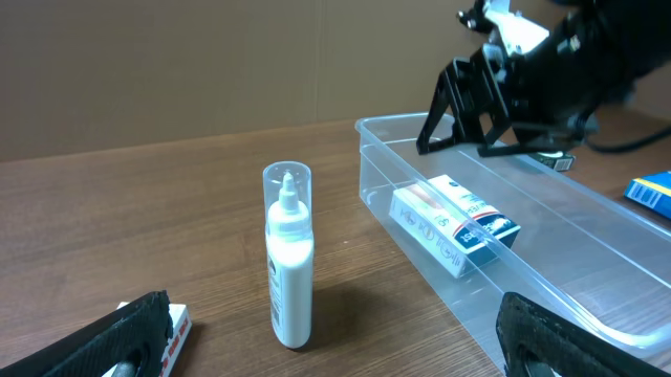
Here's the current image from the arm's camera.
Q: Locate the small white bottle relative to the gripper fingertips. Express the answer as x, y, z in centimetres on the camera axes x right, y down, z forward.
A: -2.7, -3.7, 10.7
